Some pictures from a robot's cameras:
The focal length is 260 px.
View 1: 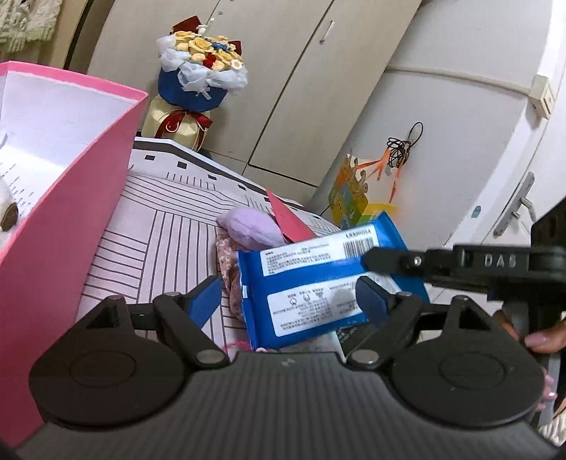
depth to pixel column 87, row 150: 9.5 centimeters
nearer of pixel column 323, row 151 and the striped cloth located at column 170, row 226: The striped cloth located at column 170, row 226
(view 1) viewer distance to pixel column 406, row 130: 80.4 centimeters
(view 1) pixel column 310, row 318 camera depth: 16.1 centimeters
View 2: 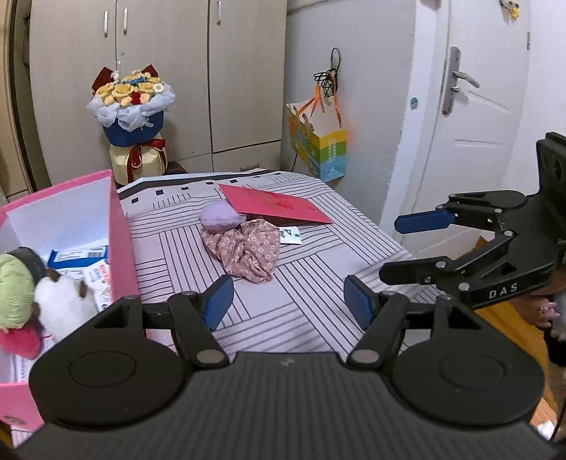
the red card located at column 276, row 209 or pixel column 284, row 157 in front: The red card located at column 276, row 209
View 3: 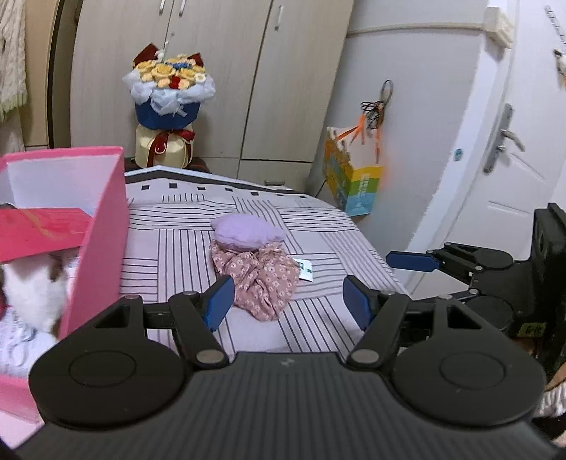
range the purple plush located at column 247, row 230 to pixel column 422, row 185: 54.2 centimeters
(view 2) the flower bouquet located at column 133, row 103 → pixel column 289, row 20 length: 82.5 centimeters
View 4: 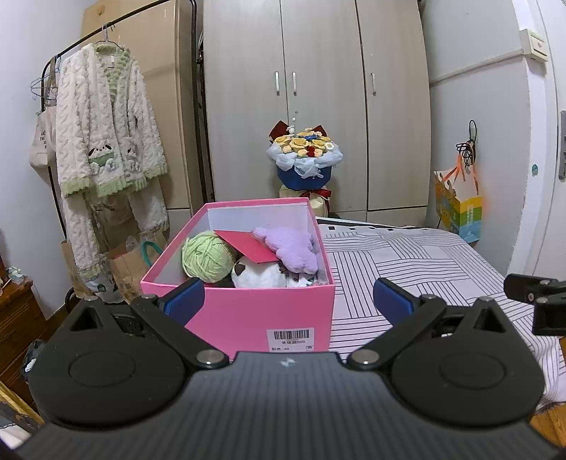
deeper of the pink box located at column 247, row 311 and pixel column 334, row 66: Pixel column 334, row 66
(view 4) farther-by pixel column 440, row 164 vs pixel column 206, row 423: 105.7 centimeters
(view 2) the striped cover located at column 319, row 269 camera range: 34.3 centimeters
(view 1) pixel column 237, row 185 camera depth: 43.0 centimeters
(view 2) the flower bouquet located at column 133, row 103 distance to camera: 57.3 centimeters
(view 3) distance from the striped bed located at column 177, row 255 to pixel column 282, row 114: 85.1 centimeters
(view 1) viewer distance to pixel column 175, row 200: 29.8 centimeters
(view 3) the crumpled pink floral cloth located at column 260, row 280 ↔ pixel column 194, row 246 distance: 11.6 centimeters
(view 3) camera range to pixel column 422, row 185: 63.9 centimeters
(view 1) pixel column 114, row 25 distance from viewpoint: 53.7 centimeters
